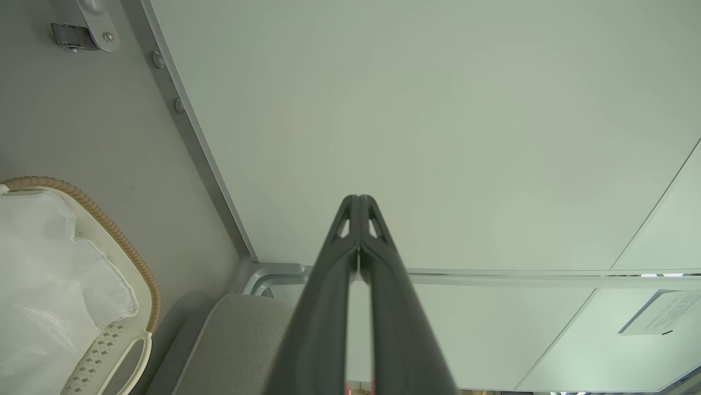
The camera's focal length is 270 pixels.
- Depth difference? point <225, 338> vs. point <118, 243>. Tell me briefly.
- 21.2cm behind.
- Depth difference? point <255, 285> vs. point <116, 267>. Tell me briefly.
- 52.1cm behind.
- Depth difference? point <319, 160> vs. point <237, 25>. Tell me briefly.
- 15.8cm behind.
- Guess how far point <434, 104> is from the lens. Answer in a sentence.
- I'd estimate 53.7cm.
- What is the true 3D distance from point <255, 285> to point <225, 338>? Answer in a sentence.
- I get 33.3cm.
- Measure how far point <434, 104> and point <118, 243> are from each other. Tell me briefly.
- 57.9cm
